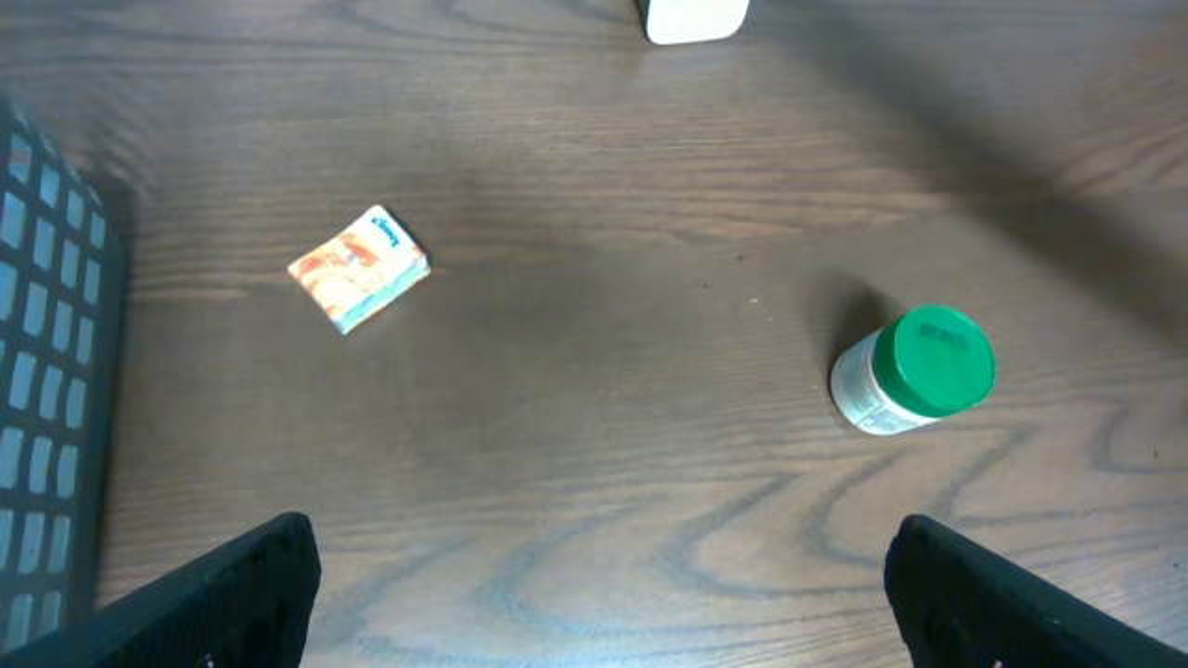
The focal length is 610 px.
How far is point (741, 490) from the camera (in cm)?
40.4
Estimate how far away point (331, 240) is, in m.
0.39
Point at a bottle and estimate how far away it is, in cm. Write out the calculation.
Position in the image: (914, 373)
Edges: (840, 409), (986, 336)
Size in pixels = sqrt((986 - 840)^2 + (409 - 336)^2) = 163 px
True size ≈ 10.1 cm
Distance = focal length * true size / size in pixels = 610 * 10.1 / 163 = 37.8 cm
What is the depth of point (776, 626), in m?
0.38
